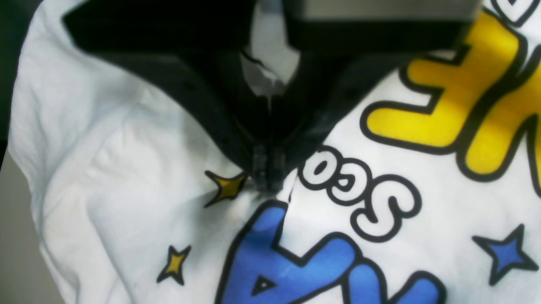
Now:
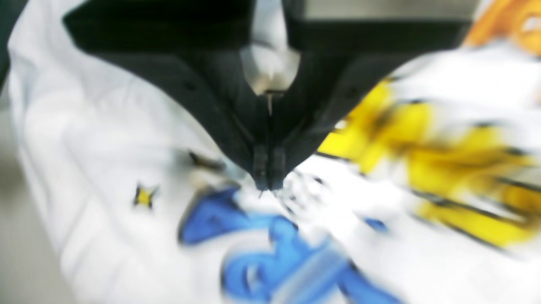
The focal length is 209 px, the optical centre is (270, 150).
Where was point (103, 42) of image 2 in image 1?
on the gripper
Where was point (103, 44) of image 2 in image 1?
on the gripper
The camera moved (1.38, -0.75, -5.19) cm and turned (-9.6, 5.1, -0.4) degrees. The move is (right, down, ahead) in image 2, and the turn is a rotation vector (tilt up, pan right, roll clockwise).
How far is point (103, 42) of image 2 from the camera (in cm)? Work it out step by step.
Match in image 1: it moves with the camera, so can't triangulate
Depth ≈ 4.3 cm
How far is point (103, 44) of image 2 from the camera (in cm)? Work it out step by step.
Match in image 1: it moves with the camera, so can't triangulate
Depth ≈ 4.3 cm
